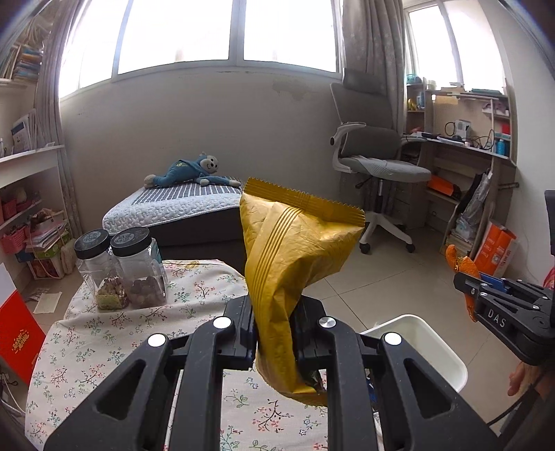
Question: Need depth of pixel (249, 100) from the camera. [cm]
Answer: Close to 110 centimeters.

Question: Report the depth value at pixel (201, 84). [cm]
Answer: Somewhere near 97 centimeters.

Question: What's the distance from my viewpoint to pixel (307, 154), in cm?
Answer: I'd estimate 134 centimeters.

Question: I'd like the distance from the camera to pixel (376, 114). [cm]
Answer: It's roughly 117 centimeters from the lens.

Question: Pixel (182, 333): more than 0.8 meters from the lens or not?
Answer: No.

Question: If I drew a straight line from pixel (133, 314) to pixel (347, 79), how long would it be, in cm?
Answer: Around 158 centimeters, point to point.

